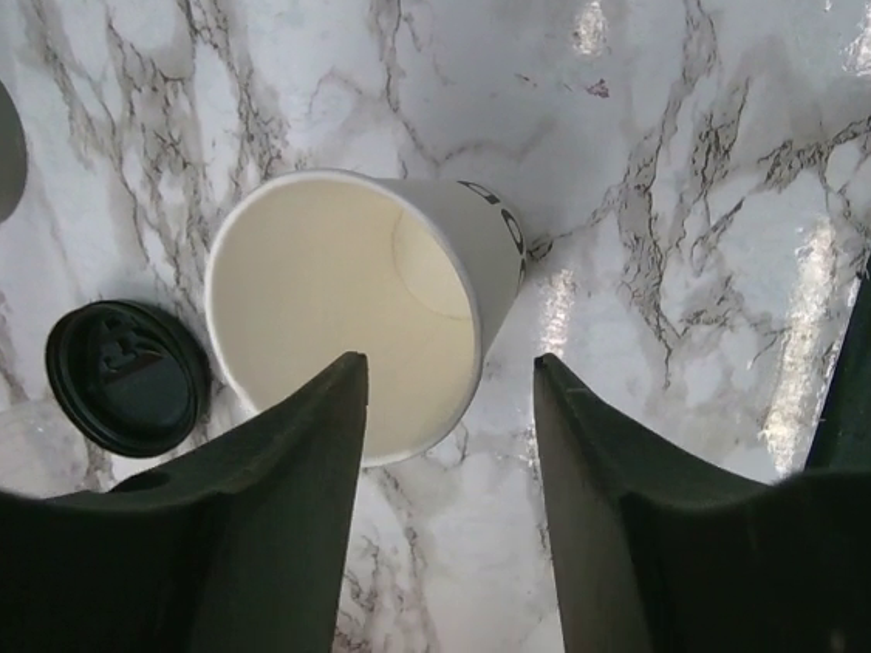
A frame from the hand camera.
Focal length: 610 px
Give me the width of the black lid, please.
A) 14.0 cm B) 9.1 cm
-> B)
